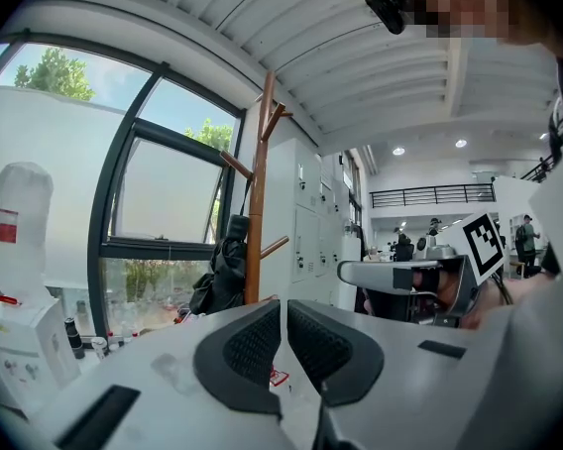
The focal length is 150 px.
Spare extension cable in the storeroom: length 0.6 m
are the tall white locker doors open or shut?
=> The locker doors look shut.
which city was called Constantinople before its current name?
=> Istanbul was formerly called Constantinople.
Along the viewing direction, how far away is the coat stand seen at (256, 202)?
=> 318 millimeters
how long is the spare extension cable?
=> 0.6 m
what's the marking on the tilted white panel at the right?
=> a black and white square fiducial-style marker
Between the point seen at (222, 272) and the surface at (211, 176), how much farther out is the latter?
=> 1001 millimeters
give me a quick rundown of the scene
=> It's a bright indoor space with a white ribbed ceiling, big dark-framed windows on the left and a railed upper level at the back. A wooden stand with a dark bag on it is near some white lockers, and there are people in the background. Black gripper fingers are in the foreground over a pale surface.
